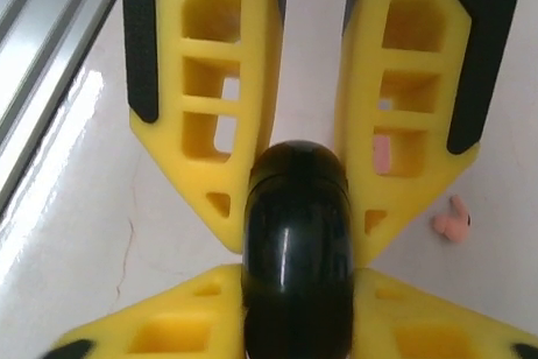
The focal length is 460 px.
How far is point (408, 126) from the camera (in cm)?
8.7
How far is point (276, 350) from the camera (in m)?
0.078
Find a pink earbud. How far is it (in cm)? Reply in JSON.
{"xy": [451, 224], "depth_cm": 29.0}
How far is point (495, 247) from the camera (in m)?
0.305
